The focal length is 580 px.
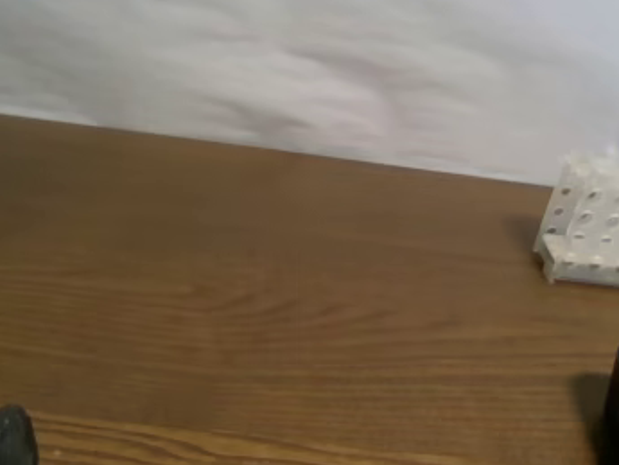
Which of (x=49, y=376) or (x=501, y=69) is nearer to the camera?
(x=49, y=376)

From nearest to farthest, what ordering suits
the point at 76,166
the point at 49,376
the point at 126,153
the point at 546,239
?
the point at 49,376, the point at 546,239, the point at 76,166, the point at 126,153

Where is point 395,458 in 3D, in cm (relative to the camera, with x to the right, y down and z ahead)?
(4.6, 12.1, 31.0)

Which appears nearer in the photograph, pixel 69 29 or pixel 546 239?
pixel 546 239

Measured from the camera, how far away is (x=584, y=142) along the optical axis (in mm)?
617

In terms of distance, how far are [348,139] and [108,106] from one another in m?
0.27

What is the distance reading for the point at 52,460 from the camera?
287 millimetres

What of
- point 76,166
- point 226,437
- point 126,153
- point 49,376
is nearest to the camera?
point 226,437

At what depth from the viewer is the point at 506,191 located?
623mm

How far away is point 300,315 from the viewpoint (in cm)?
40.6

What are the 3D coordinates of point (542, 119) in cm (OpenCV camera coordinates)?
(24.6, -11.9, 60.9)

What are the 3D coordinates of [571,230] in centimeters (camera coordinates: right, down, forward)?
(20.6, -0.1, 45.5)

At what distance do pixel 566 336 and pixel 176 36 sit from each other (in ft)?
1.51

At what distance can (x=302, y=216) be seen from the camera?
20.73 inches

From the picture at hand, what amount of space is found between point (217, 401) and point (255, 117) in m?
0.37

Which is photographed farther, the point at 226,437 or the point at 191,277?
the point at 191,277

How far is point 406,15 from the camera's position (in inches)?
22.46

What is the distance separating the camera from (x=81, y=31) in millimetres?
602

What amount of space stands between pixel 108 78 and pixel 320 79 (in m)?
0.23

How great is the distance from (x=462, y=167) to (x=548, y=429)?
358 mm

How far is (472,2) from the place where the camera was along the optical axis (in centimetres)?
55.9

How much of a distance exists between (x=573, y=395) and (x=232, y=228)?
0.939 ft

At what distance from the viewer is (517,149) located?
627 mm
